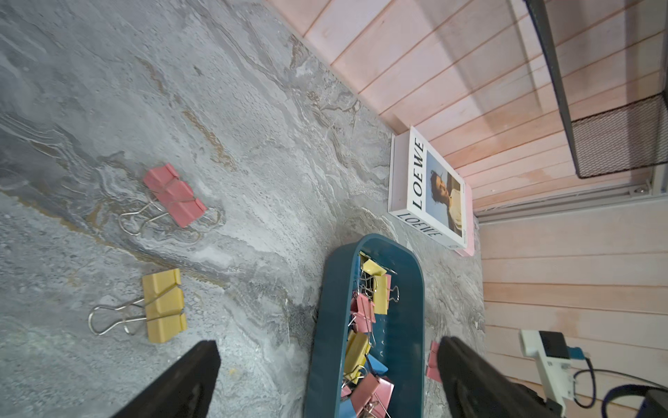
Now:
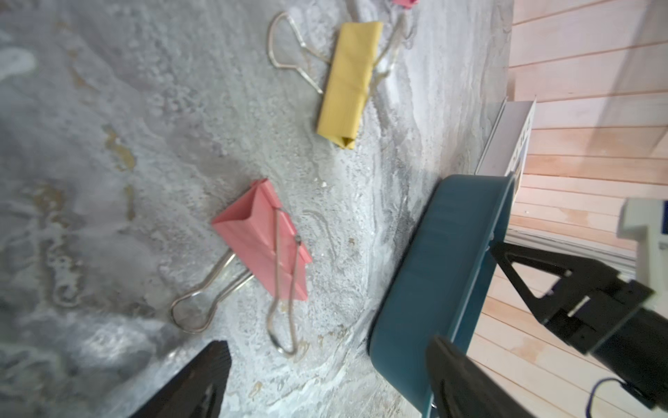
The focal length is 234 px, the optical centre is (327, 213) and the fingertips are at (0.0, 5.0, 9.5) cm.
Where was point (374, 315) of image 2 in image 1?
[302, 403]
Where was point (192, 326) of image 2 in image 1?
out of view
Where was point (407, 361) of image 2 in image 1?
out of view
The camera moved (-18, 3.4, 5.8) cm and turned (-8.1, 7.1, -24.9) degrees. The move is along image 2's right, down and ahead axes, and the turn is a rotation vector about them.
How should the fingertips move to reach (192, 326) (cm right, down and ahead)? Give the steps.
Same point in image 1: out of view, so can't triangulate
Depth ≈ 9.5 cm
Right of the camera ≈ -5.5 cm
Down from the camera ≈ 4.3 cm
From the fingertips = (right, down, depth) − fingertips = (-5.5, 4.3, 9.5) − (0.0, 5.0, 9.5) = (-5.5, -0.7, 0.0) cm
Between the fingers? no
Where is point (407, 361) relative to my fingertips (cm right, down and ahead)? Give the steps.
Same point in image 1: out of view, so can't triangulate
Depth ≈ 18.8 cm
Right of the camera ≈ 6.4 cm
Down from the camera ≈ 11.1 cm
From the fingertips = (right, down, depth) − fingertips = (6.4, 11.1, 18.8) − (0.0, 5.0, 9.5) = (6.4, 6.1, 9.3) cm
Between the fingers? no
